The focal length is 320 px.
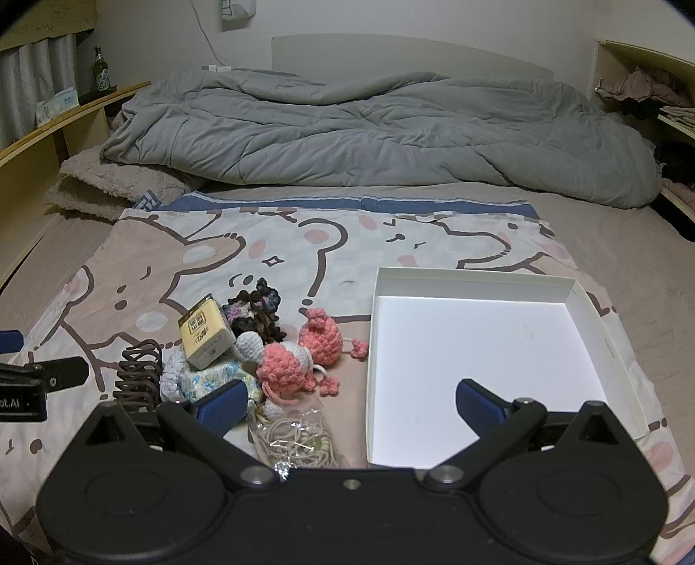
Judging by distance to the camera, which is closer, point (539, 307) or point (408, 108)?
point (539, 307)

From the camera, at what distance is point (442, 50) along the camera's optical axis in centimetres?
92.8

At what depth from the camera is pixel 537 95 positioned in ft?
2.792

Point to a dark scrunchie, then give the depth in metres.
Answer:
(256,309), 0.360 metres

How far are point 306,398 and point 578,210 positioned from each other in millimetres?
846

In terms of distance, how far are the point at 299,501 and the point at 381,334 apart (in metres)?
0.364

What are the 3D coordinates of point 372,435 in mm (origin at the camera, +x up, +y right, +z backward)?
(-130, 16, -299)

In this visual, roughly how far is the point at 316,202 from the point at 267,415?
1.607ft

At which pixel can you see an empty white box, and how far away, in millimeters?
(487, 348), 388 millimeters

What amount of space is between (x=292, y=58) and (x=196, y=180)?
661 mm

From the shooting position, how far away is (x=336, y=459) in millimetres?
278

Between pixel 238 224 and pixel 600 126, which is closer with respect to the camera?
pixel 238 224

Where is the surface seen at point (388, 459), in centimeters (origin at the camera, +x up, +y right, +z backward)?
(-15.4, 3.2, -29.1)

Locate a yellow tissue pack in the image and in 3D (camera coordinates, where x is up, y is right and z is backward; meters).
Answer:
(204, 333), at (-0.031, -0.152, -0.300)

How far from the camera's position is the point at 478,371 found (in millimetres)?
364

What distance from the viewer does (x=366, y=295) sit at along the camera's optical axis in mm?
465

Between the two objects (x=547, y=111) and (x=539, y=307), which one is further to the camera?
(x=547, y=111)

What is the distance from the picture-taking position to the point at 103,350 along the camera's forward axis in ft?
1.219

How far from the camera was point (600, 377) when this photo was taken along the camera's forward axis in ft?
1.100

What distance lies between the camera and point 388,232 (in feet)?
1.904
